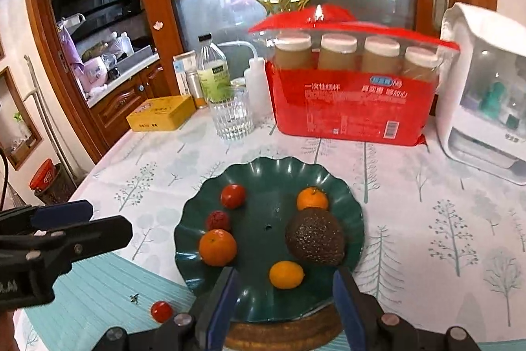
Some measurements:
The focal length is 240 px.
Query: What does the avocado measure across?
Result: 64 mm
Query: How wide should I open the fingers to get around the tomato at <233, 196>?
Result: 35 mm
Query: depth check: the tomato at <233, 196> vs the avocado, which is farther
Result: the tomato
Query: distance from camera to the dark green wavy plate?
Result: 356 mm
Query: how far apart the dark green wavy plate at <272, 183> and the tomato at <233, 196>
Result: 65 mm
